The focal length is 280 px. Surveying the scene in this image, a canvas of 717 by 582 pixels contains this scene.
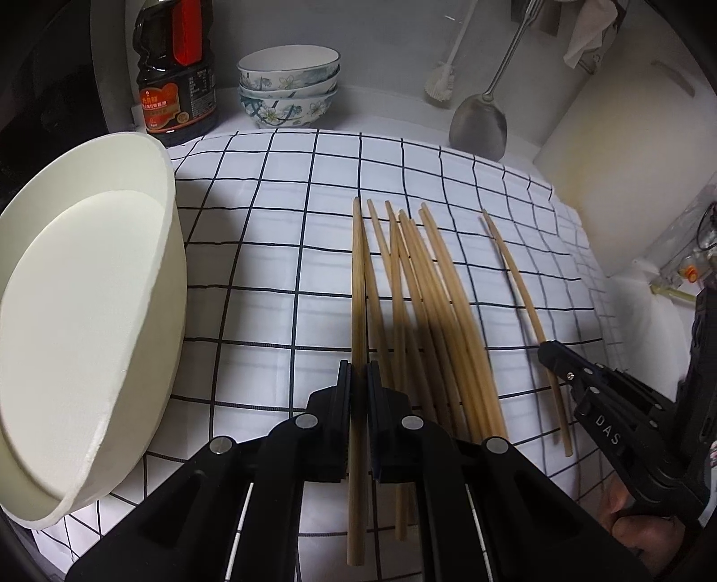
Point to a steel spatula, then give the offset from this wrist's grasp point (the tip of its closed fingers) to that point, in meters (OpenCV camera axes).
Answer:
(479, 120), offset (0.157, -0.267, 0.145)

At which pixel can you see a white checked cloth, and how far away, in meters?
(278,250), 0.197 meters

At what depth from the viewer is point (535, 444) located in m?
0.162

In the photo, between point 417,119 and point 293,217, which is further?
point 417,119

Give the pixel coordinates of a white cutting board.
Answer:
(627, 147)

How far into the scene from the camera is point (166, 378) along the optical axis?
0.111 metres

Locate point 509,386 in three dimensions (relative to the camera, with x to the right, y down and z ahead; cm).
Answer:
(11.6, 6.7, 18.2)

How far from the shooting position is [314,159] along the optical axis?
247 mm

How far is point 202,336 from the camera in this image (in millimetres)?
154

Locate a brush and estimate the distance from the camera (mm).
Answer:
[442, 83], 291 mm

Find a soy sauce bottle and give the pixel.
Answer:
(177, 72)

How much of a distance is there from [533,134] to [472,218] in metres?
0.322

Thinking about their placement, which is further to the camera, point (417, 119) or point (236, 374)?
point (417, 119)

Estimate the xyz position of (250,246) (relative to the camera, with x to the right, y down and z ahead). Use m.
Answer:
(-0.082, -0.041, 0.194)

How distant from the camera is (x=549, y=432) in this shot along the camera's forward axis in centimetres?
16.8

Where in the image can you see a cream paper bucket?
(84,323)

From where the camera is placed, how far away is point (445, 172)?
27.9 cm

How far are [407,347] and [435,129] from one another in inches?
14.51

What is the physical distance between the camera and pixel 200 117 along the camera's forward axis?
0.236 m

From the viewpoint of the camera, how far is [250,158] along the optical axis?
23.4cm

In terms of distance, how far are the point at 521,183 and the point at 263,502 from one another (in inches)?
15.95

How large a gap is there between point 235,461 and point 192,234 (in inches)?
7.47
